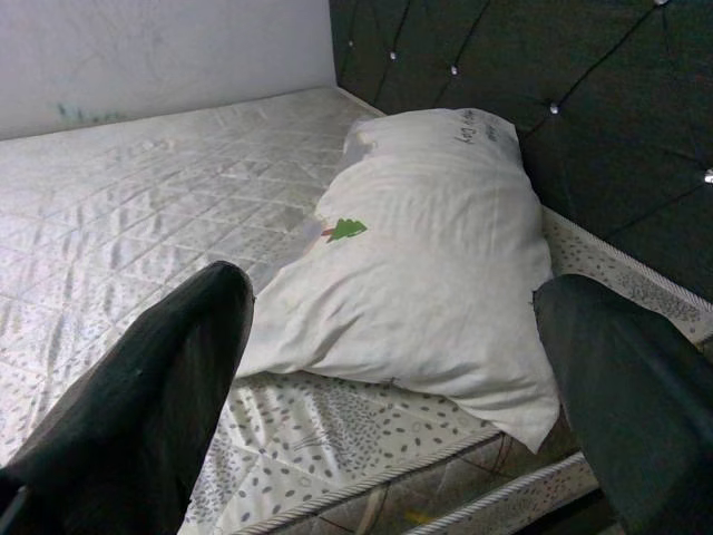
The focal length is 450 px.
(1) Please estimate how far the surface at column 413, row 464 lies from the surface at column 484, row 145. Reply in plain English.
Solution: The real-world distance between the surface at column 413, row 464 and the surface at column 484, row 145 is approximately 44.9 cm.
(2) Which lies at a shorter distance from the camera: the surface at column 413, row 464 or the surface at column 484, row 145? Reply in plain English.
Solution: Between the surface at column 413, row 464 and the surface at column 484, row 145, the one that comes first in depth is the surface at column 413, row 464.
(3) Say how much deeper the surface at column 94, row 320 sits than the surface at column 579, row 323. Reply in plain English.
Solution: The distance from the camera to the surface at column 94, row 320 exceeds that to the surface at column 579, row 323 by 53.3 cm.
(4) How far does the surface at column 519, row 251 lie from the point of view of this shot? Reply in plain English.
Solution: In camera coordinates, the surface at column 519, row 251 has a depth of 50.4 cm.
(5) Which of the surface at column 233, row 485 or the surface at column 130, row 163 is the shorter distance from the camera? Reply in plain English.
Solution: Of the two, the surface at column 233, row 485 and the surface at column 130, row 163, the one nearest the camera is the surface at column 233, row 485.
